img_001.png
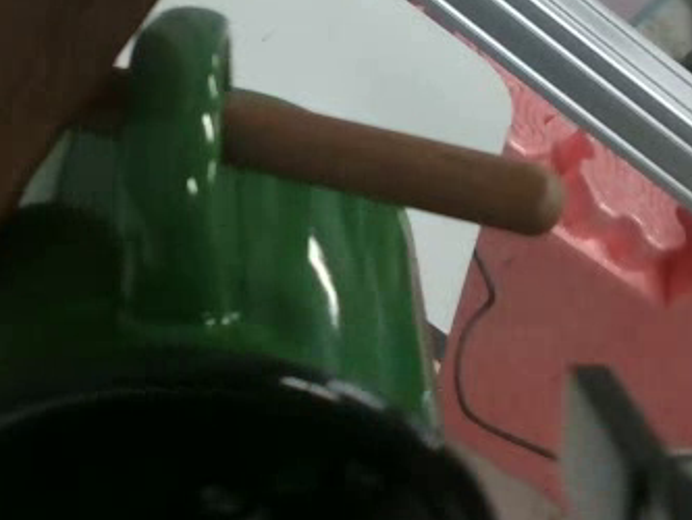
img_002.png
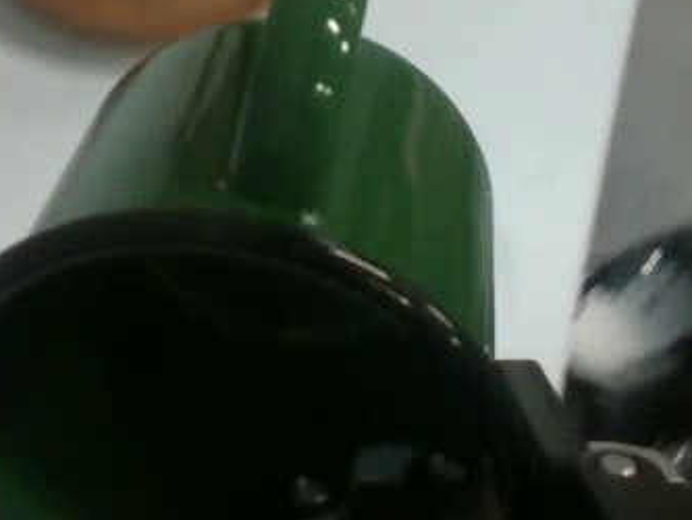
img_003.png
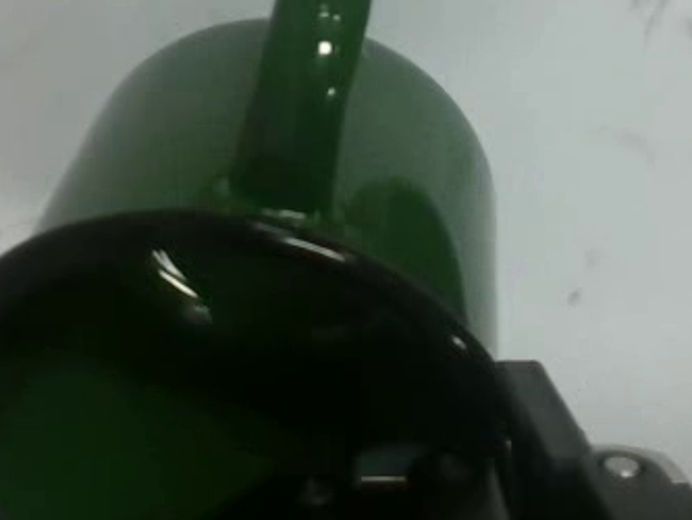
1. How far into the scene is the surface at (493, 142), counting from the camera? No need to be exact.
approx. 0.32 meters
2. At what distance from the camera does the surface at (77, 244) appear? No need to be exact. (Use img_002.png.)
approx. 0.15 meters
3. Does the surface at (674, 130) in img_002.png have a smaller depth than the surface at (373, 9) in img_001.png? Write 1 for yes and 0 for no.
0
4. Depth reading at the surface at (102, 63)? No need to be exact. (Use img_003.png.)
approx. 0.33 meters
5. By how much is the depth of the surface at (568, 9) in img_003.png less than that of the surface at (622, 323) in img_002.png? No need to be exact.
0.62 meters
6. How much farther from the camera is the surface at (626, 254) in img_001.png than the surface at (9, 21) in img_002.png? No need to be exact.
0.69 meters
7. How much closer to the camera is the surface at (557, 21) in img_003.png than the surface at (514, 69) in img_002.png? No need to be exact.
0.17 meters
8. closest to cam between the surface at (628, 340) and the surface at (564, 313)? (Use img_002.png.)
the surface at (564, 313)
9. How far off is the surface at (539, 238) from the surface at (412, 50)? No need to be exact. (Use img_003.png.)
approx. 0.06 meters
